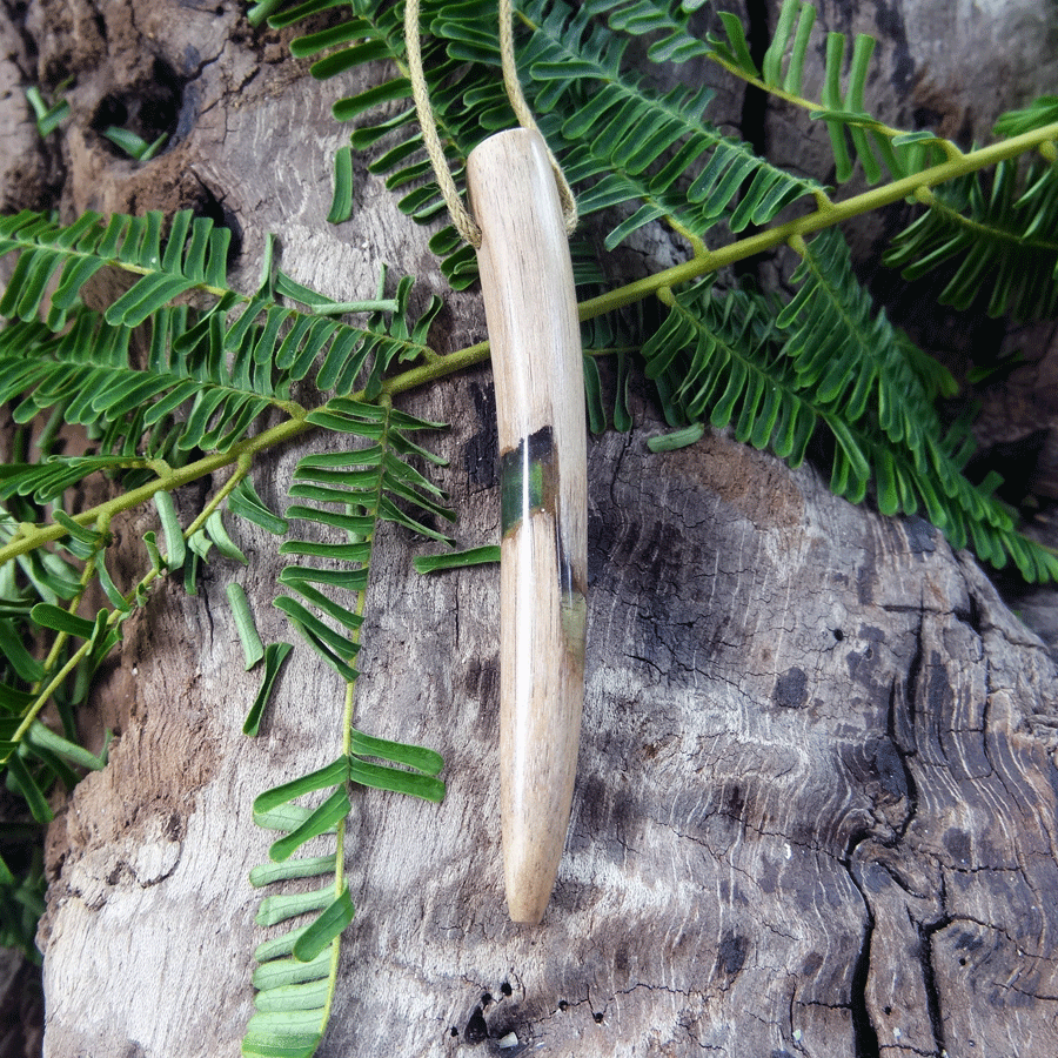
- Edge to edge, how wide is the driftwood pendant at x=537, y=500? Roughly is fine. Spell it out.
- one centimetre
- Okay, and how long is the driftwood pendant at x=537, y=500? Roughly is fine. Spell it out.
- eight centimetres
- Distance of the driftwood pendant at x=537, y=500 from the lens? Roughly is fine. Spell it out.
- eleven centimetres
